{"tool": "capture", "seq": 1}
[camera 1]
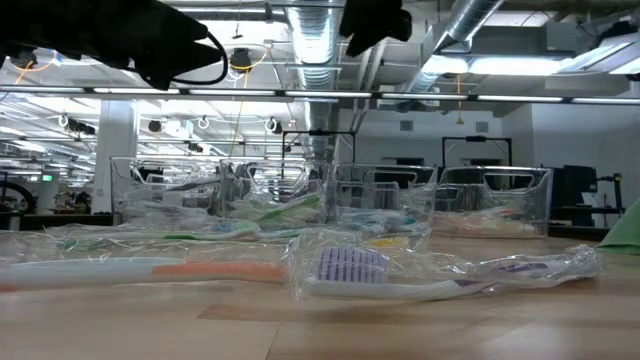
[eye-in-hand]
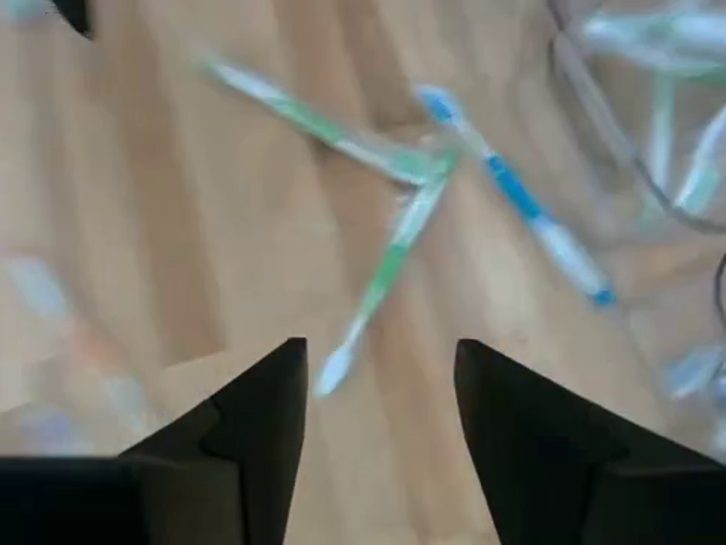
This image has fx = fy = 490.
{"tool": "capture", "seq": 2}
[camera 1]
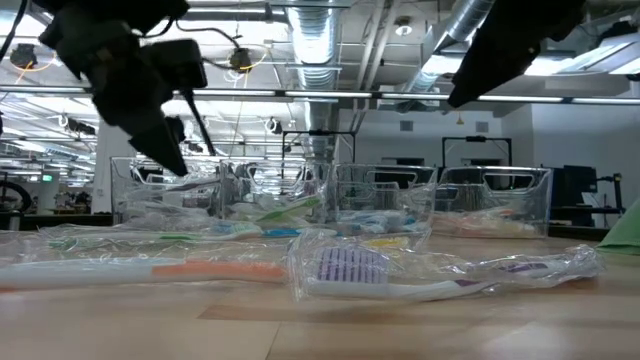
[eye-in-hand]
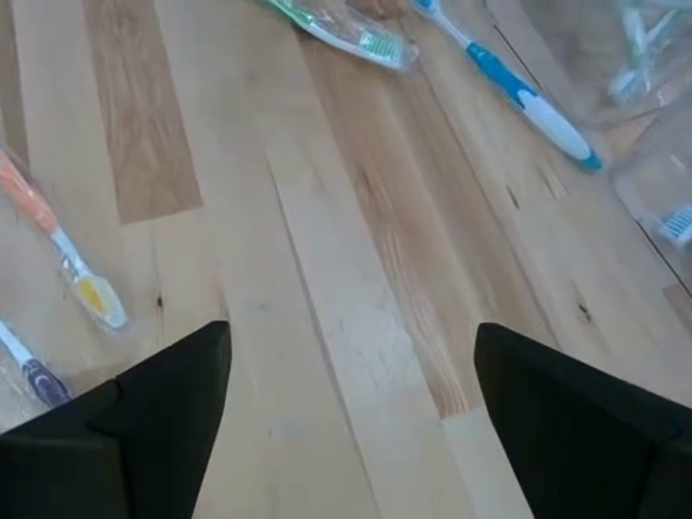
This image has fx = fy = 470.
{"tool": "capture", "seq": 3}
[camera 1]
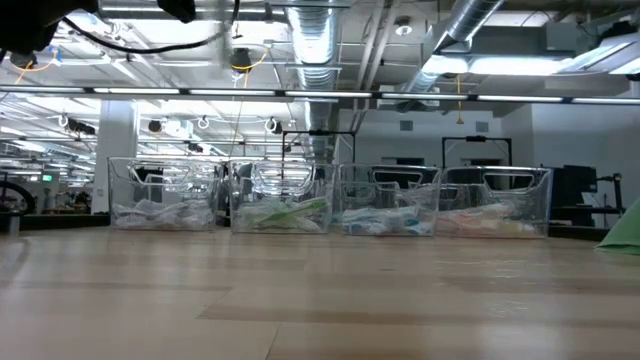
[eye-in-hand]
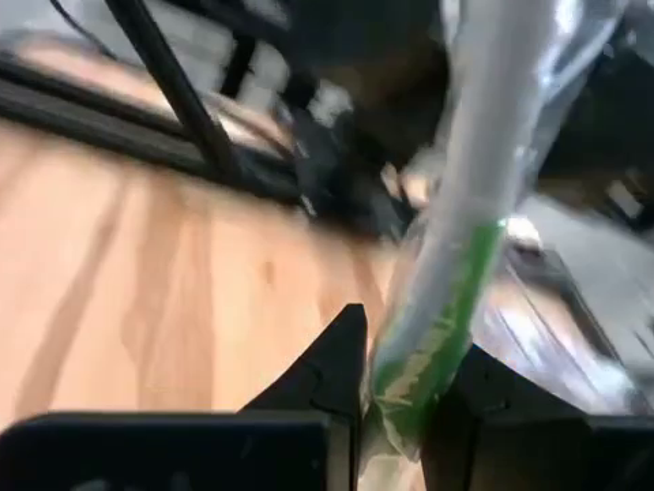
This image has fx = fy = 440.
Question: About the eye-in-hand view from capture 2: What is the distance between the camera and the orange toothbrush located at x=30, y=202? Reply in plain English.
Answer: Somewhere near 24.4 centimeters.

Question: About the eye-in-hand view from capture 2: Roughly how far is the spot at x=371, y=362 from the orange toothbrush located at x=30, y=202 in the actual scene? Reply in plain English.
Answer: It comes to 20.4 centimeters.

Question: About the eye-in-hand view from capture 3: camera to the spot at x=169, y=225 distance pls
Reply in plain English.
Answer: The depth is 38.3 centimeters.

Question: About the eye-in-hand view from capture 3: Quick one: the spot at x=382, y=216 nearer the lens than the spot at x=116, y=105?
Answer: No

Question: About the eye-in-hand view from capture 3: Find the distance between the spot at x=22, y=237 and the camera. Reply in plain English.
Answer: Close to 31.4 centimeters.

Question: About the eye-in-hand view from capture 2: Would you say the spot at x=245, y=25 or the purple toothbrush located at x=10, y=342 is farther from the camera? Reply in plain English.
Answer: I'd go with the spot at x=245, y=25.

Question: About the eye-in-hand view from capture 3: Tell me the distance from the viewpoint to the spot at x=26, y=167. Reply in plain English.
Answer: Depth: 35.8 centimeters.

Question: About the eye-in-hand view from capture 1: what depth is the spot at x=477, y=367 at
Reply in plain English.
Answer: Looks like 9.2 centimeters.

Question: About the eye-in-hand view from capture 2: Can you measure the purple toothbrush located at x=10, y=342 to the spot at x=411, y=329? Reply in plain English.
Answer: About 20.1 centimeters.

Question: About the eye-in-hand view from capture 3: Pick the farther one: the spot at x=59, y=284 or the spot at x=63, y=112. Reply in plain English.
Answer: the spot at x=63, y=112

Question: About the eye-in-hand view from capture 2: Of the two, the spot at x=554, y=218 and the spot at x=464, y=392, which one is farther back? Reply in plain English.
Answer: The spot at x=554, y=218 lies farther out.

